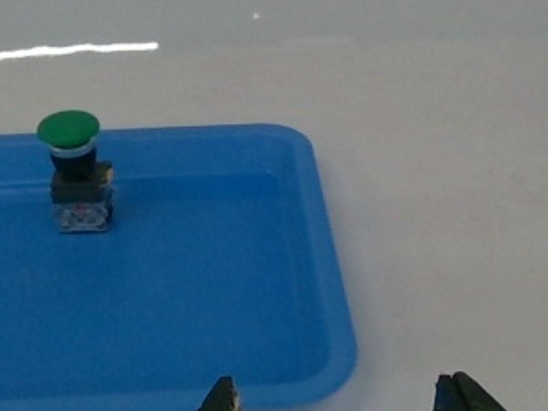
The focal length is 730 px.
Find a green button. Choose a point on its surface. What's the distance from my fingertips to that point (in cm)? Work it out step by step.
Where the fingertips would meet: at (343, 407), depth ≈ 10.0 cm
Green button: at (73, 128), depth ≈ 43.6 cm
Ahead = object depth − fingertip depth = 43.6 − 10.0 = 33.6 cm
Right of the fingertips ≈ -13.2 cm
Down from the fingertips ≈ -9.0 cm
Total distance = √(ahead² + right² + down²) = √(33.6² + (-13.2)² + (-9.0)²) = 37.2 cm
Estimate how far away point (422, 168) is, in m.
0.54
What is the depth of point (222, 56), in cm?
70.7
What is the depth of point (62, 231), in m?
0.47
